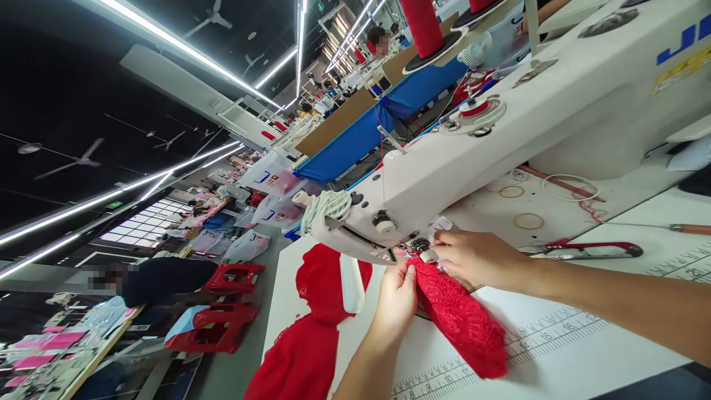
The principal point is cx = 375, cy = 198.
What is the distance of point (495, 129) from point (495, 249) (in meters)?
0.18

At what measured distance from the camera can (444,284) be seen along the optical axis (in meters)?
0.25

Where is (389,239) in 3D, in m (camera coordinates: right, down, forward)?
(0.015, 0.057, 0.187)

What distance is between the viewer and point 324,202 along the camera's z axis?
0.17 m

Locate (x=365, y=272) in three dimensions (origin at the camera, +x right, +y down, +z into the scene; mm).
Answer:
(-20, 199, 357)

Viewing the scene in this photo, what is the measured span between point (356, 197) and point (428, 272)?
0.21 meters

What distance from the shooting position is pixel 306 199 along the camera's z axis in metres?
0.18

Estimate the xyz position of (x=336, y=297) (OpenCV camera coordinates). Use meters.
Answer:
(-0.072, 0.243, 0.327)

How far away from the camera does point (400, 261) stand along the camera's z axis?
285 mm

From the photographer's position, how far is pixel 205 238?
4.19 m

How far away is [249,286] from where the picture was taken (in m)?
2.01

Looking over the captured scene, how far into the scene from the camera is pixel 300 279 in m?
0.37

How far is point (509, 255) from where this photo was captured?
203 mm

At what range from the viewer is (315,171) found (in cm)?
149.3
